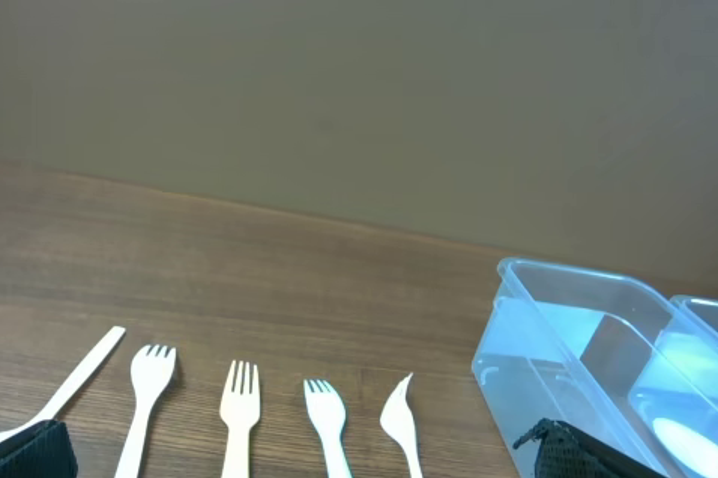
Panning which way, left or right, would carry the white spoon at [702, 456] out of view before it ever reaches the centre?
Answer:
left
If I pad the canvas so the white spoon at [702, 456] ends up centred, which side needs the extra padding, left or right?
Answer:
right
